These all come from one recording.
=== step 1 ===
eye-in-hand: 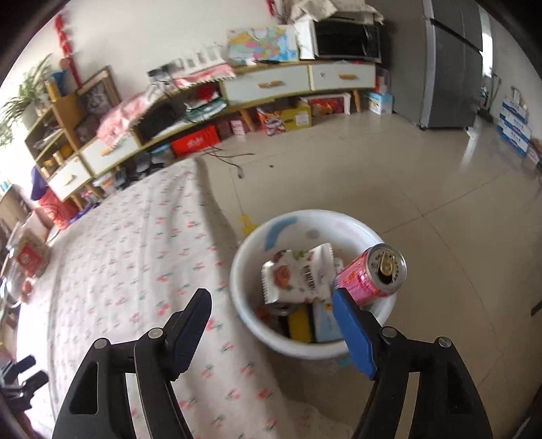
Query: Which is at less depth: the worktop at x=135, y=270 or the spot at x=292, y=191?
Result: worktop at x=135, y=270
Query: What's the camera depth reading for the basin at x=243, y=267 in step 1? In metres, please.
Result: 0.240
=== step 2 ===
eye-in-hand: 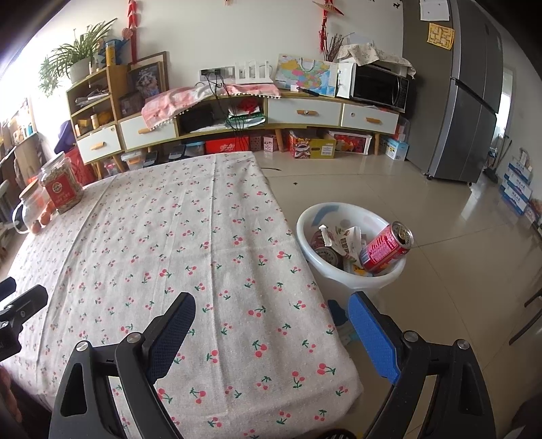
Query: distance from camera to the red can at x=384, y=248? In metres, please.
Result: 0.275
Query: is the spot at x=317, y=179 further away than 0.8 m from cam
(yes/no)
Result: Yes.
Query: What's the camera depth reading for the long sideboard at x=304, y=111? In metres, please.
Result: 1.090
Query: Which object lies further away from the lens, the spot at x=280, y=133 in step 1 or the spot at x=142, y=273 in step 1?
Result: spot at x=280, y=133 in step 1
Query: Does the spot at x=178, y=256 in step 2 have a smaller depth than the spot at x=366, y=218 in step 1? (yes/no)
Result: Yes.
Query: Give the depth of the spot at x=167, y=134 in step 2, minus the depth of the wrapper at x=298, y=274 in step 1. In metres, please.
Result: 0.774
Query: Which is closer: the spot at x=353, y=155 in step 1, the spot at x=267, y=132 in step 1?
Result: spot at x=353, y=155 in step 1
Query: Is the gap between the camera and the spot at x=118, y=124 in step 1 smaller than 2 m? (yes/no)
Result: Yes.
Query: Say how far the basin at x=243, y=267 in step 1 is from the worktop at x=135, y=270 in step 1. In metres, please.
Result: 0.162
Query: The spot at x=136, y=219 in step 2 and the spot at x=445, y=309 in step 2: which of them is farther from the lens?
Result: spot at x=445, y=309 in step 2
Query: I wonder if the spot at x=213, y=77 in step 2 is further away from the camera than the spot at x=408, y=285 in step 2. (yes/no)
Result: Yes.
